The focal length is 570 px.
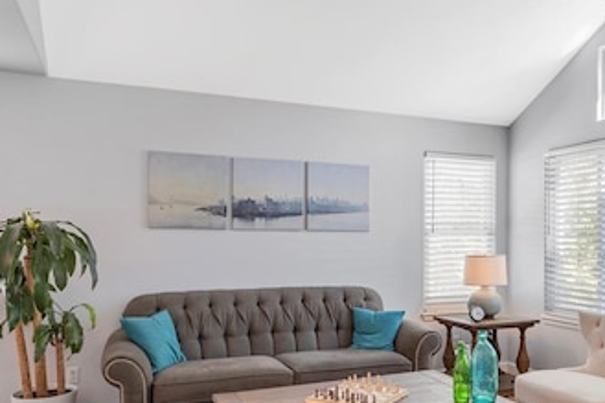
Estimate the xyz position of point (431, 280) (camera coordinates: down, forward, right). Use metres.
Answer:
(0.74, 5.08, 1.20)

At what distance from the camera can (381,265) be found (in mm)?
4946

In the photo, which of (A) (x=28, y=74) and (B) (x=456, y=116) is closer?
(A) (x=28, y=74)

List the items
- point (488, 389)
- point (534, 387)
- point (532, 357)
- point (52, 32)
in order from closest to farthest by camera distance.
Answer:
1. point (488, 389)
2. point (534, 387)
3. point (52, 32)
4. point (532, 357)

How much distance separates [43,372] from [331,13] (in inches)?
116

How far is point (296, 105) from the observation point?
483cm

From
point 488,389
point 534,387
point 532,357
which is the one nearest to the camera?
point 488,389

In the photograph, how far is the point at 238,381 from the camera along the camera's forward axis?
354 cm

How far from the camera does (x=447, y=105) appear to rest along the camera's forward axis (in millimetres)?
5012

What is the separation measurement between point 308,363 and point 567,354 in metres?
2.24

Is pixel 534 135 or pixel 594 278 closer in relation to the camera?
pixel 594 278

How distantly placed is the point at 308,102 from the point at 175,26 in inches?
49.3

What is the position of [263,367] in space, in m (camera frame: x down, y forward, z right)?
(1.09, 3.66, -0.24)

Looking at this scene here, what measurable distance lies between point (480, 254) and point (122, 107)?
10.0 feet

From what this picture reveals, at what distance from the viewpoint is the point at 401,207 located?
16.5 ft

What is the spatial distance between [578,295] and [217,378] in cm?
292

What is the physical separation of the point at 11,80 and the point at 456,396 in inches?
142

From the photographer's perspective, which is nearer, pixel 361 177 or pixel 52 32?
pixel 52 32

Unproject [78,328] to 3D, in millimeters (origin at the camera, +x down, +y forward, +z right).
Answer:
(797, 3637, -1353)

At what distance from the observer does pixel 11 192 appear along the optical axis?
421 cm

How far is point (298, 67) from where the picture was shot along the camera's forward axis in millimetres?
4430

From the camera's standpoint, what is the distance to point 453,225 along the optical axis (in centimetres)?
518

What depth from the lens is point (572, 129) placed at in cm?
451
